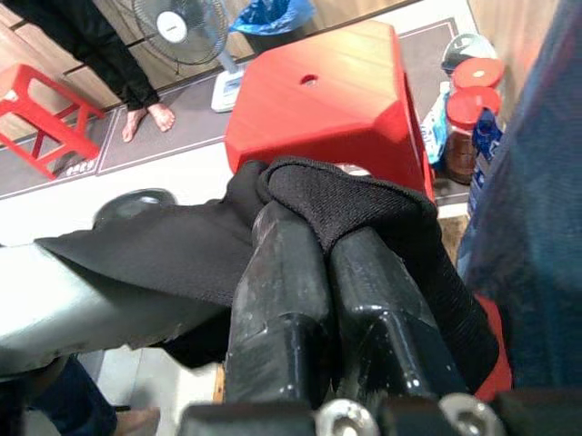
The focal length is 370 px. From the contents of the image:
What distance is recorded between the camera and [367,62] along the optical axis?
54.9 cm

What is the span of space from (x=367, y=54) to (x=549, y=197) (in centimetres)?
38.4

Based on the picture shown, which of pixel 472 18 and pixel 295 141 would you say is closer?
pixel 295 141

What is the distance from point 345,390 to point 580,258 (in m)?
0.237

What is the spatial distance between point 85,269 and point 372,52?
1.683 ft

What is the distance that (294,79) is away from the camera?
23.69 inches

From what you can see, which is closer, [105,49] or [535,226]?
[535,226]

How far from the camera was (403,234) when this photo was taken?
8.0cm

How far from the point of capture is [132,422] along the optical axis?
42.05 inches

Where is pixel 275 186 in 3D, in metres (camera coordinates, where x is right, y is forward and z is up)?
(-0.004, 0.088, 0.006)

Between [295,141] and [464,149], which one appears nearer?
[295,141]

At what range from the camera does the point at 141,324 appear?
0.212 m

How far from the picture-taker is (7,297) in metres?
0.194

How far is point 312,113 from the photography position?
1.759ft

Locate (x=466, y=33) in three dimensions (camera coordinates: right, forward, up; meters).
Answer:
(0.516, 1.084, 0.534)

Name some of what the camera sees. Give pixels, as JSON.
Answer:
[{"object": "standing fan", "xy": [178, 27]}]

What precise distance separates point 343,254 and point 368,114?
0.455m

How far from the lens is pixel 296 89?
23.04 inches
